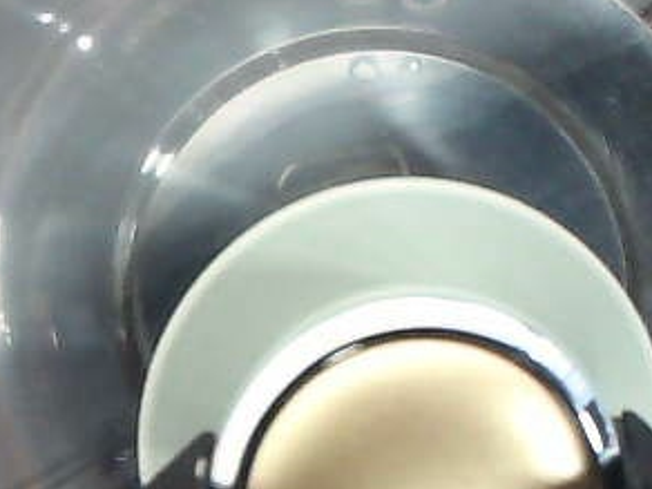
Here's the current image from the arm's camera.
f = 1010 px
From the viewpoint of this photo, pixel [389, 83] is 0.267 m away.
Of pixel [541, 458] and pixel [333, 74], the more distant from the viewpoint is pixel [333, 74].
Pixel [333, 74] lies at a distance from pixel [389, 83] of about 0.015 m.
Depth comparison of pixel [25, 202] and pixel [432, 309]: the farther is pixel [25, 202].
